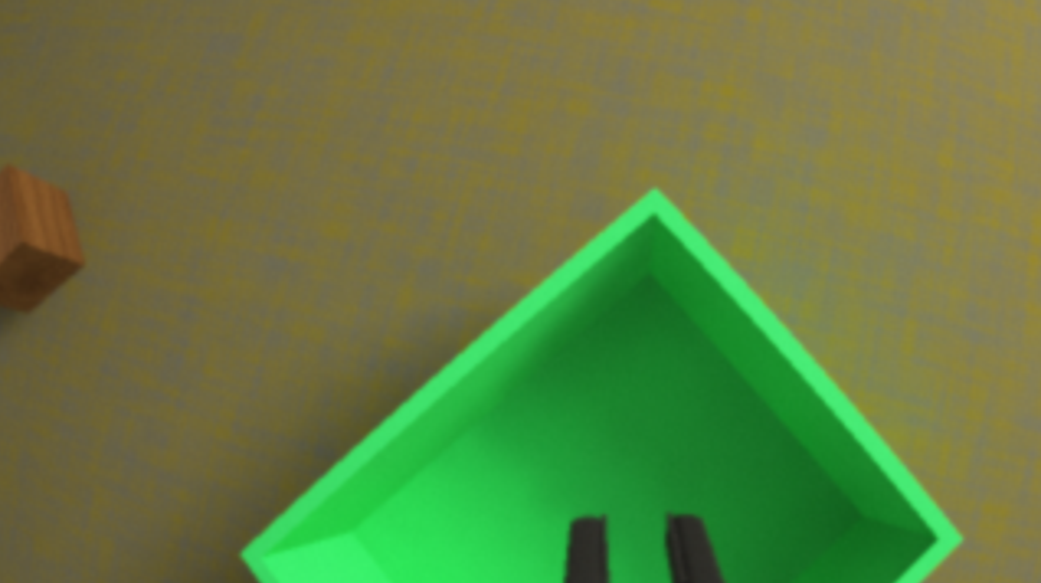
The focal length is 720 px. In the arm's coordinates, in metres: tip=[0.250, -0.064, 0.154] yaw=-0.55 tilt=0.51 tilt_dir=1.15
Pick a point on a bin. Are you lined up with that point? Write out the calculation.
Bin: pixel (623, 447)
Going straight down, the gripper lands at: (636, 483)
Error right in the image ~ -0.005 m
Error up in the image ~ 0.016 m
Image right, in the arm's axes = (cos(yaw), sin(yaw)) = (cos(-0.55), sin(-0.55)) = (0.853, -0.523)
Image up, in the arm's axes = (-sin(yaw), cos(yaw)) = (0.523, 0.853)
Move = error right * image right + error up * image up = -0.005 * (0.853, -0.523) + 0.016 * (0.523, 0.853) = (0.004, 0.016) m
Goal = tip + move = (0.250, -0.064) + (0.004, 0.016) = (0.254, -0.048) m
Length of the move = sqrt(0.004**2 + 0.016**2) = 0.016 m
Lined up (within 0.02 m)? 0.016 < 0.02, so yes
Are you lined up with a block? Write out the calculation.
Block: pixel (18, 240)
Going straight down, the gripper lands at: (636, 483)
Error right in the image ~ -0.300 m
Error up in the image ~ 0.108 m
Image right, in the arm's axes = (cos(yaw), sin(yaw)) = (cos(-0.55), sin(-0.55)) = (0.853, -0.523)
Image up, in the arm's axes = (-sin(yaw), cos(yaw)) = (0.523, 0.853)
Move = error right * image right + error up * image up = -0.300 * (0.853, -0.523) + 0.108 * (0.523, 0.853) = (-0.199, 0.249) m
Goal = tip + move = (0.250, -0.064) + (-0.199, 0.249) = (0.051, 0.185) m
Length of the move = sqrt((-0.199)**2 + 0.249**2) = 0.319 m
Lined up (within 0.02 m)? 0.319 >= 0.02, so no
